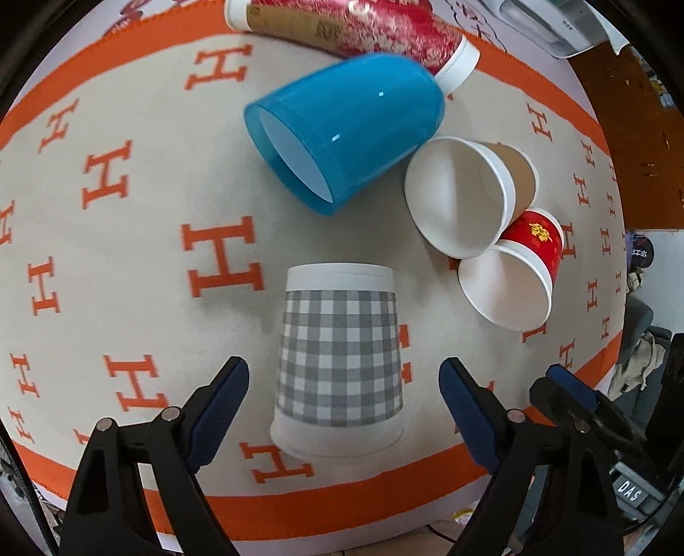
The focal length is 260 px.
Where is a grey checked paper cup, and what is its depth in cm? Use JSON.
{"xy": [339, 359], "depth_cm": 10.4}
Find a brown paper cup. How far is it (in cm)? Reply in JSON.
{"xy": [465, 197], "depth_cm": 13.5}
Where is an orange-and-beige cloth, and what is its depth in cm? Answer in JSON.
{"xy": [128, 256], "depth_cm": 12.8}
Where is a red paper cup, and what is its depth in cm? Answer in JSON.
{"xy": [513, 273], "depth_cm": 14.3}
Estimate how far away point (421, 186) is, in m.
0.154
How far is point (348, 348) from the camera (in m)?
0.105
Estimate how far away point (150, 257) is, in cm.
13.3
